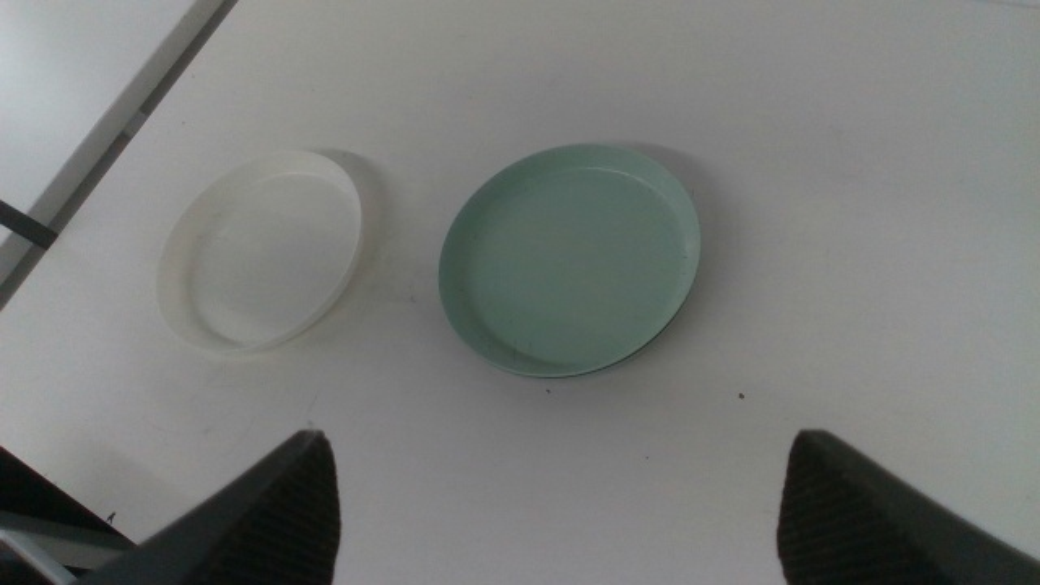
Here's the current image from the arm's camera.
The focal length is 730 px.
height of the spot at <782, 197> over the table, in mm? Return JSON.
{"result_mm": 0}
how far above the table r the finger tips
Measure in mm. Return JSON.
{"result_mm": 338}
